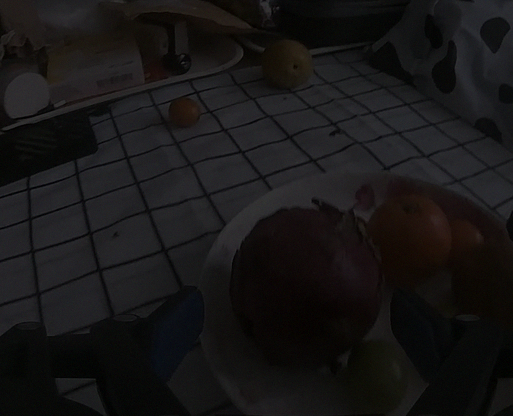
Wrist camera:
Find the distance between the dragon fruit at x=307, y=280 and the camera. About 18.1 cm.
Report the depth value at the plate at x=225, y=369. Its depth is about 19.3 cm.
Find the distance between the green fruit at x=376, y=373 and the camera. Looks like 18.8 cm.
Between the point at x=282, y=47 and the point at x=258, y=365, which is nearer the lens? The point at x=258, y=365 is in front.
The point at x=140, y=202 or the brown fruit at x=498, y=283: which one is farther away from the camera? The point at x=140, y=202, I'd say.
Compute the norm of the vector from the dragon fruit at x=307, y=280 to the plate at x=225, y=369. It's about 5.8 cm.
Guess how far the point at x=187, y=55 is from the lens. The depth is 48.8 cm.
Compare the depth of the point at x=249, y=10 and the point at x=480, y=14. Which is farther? It's the point at x=249, y=10.
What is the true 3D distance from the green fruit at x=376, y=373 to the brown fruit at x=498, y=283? Around 8.1 cm.
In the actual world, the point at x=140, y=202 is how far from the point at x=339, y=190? Just about 14.9 cm.
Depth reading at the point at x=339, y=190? Maybe 29.7 cm.
